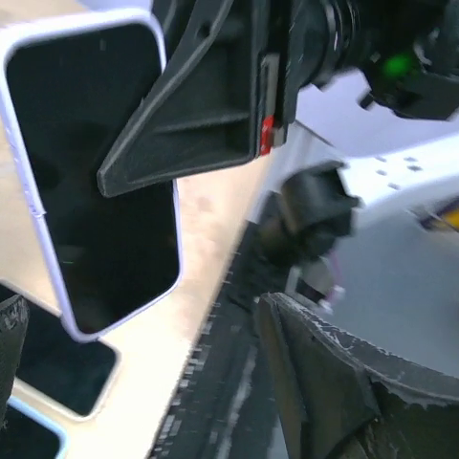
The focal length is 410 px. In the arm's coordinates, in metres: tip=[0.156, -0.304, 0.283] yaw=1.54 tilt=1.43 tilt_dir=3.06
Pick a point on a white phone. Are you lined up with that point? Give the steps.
White phone: pixel (77, 64)
Spot straight below the gripper: (54, 421)
Error right in the picture ≈ -0.041 m, after correcting for the viewing angle (in raw pixels, the point is right of the landing spot)
Error up in the picture ≈ 0.080 m
Picture right, in the arm's axes = (cos(yaw), sin(yaw)) = (cos(1.54), sin(1.54)) = (0.031, 1.000)
Picture up, in the arm's axes = (-sin(yaw), cos(yaw)) = (-1.000, 0.031)
Move = error right × picture right + error up × picture up = -0.041 × (0.031, 1.000) + 0.080 × (-1.000, 0.031) = (-0.081, -0.039) m
Goal = tip + move = (0.156, -0.304) + (-0.081, -0.039) = (0.075, -0.343) m
Length of the move = √((-0.081)² + (-0.039)²) = 0.090 m
Lined up (within 0.02 m)? 0.090 ≥ 0.02, so no
